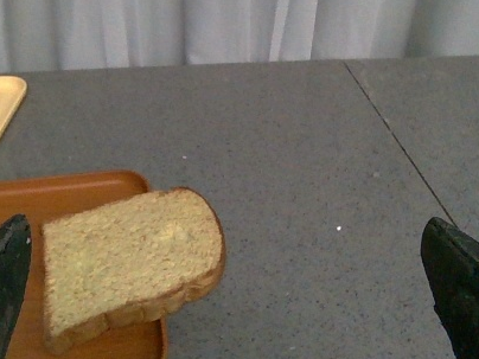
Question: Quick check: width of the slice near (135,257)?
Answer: 13.9 cm.

